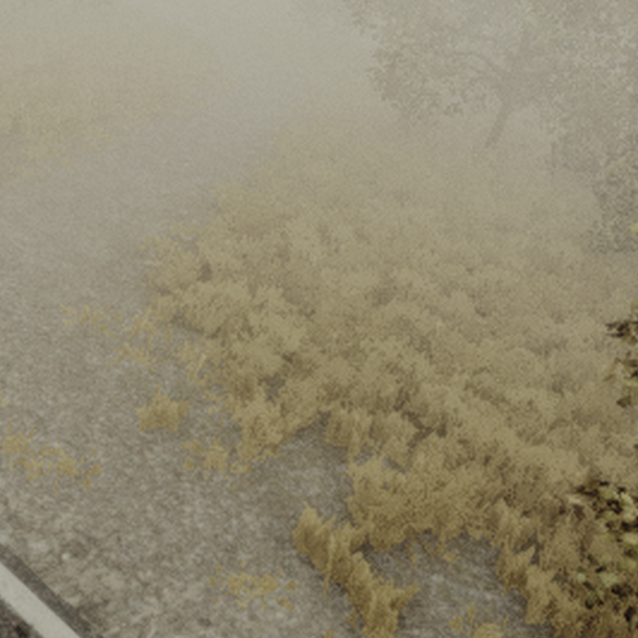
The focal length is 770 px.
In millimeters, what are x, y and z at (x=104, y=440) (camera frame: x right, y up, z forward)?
(-1832, -982, 6614)

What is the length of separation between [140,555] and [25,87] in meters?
13.2

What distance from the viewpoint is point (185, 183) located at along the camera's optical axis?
1345 centimetres

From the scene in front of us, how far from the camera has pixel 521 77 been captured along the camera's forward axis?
19.4 meters

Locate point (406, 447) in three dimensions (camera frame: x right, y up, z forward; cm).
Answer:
(79, -114, 756)

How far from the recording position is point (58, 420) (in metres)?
6.66

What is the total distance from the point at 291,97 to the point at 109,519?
1898cm

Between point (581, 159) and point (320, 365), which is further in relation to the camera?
point (581, 159)

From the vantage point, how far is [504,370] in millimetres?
9348

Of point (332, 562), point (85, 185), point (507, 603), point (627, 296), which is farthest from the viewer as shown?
point (627, 296)

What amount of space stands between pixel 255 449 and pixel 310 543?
3.32ft

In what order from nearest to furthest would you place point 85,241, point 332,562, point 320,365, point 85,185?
point 332,562 < point 320,365 < point 85,241 < point 85,185

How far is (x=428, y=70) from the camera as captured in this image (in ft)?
60.9

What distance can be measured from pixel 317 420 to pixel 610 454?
3.04m

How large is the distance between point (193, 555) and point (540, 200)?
12541 millimetres

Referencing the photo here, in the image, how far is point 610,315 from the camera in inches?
469

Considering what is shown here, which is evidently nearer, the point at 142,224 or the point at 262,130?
the point at 142,224

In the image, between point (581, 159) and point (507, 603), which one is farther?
point (581, 159)

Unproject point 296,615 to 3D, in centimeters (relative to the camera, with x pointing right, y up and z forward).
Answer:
(-18, -196, 562)

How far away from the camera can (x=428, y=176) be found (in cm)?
1632

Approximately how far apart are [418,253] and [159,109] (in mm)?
8121

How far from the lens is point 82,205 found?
11401 millimetres

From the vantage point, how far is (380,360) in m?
8.15
